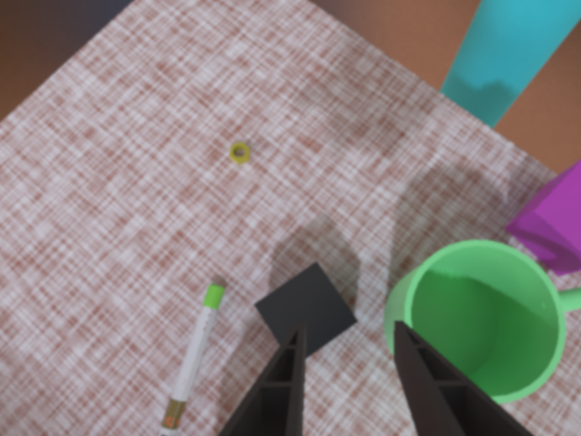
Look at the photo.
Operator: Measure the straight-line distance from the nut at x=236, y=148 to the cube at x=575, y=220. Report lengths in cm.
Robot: About 21.5 centimeters.
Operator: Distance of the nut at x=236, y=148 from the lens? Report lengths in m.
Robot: Around 0.319 meters.
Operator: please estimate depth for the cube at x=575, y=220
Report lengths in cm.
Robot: Somewhere near 24.9 centimeters.
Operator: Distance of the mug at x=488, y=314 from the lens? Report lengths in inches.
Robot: Looks like 11.0 inches.
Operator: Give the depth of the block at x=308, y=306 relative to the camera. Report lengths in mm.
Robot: The block at x=308, y=306 sits about 244 millimeters away.
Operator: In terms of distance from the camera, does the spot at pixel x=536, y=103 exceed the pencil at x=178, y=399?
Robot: Yep.
